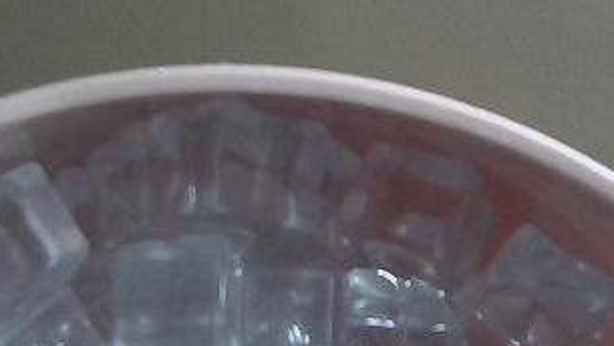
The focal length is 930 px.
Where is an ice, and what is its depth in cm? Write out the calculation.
Position in the image: (176, 302)
Opposite edges: (113, 306), (240, 311)
Span in pixels = √((240 − 113)² + (311 − 306)²) = 127 px
True span ≈ 2.3 cm
Depth = focal length × true span / span in pixels = 930 × 2.3 / 127 = 16.8 cm
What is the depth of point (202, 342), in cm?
16.8
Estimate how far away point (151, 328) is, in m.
0.17
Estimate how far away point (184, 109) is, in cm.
15.6
